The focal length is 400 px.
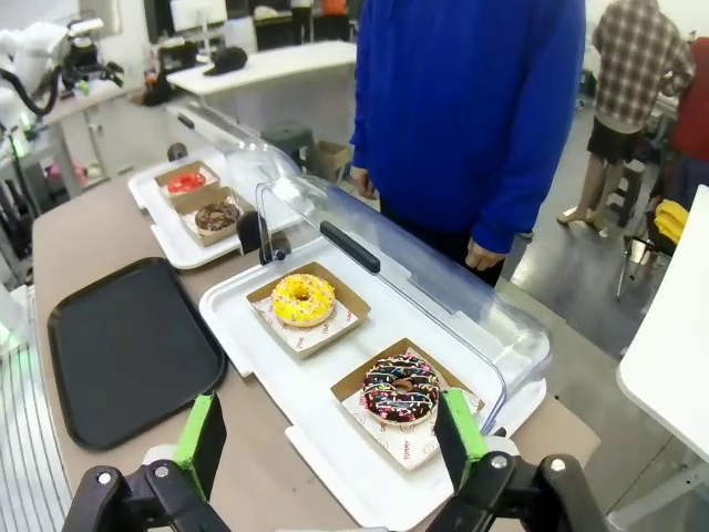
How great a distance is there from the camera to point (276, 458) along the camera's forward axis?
0.435 m

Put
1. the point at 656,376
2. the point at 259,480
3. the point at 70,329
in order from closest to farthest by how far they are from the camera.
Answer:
the point at 259,480 < the point at 656,376 < the point at 70,329

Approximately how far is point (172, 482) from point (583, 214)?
238.1 cm

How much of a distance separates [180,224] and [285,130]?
1.724 meters

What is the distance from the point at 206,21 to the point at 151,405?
12.370 feet

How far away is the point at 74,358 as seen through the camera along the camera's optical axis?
52.7 cm

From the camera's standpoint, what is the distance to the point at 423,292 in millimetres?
386

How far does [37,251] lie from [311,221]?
2.447 ft

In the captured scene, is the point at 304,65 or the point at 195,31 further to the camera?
the point at 195,31

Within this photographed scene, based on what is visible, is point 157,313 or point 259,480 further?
point 157,313

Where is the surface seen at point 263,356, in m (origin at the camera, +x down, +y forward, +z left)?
(0.115, 0.541, 0.128)

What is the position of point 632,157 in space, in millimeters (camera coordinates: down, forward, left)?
(-598, 1662, -1428)

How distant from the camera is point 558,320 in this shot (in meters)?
1.536

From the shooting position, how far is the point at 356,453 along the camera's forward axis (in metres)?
0.437

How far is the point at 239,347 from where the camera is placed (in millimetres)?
550

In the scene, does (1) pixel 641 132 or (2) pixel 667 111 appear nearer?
(1) pixel 641 132

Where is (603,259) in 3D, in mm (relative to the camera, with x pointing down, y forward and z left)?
(-74, 1834, -1305)

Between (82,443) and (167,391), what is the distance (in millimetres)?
149

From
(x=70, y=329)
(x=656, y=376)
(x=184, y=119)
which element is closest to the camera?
(x=656, y=376)

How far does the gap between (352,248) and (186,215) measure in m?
0.544

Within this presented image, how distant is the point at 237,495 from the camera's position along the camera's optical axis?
0.395m

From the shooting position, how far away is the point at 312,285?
0.600 meters

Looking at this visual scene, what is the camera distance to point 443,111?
590mm
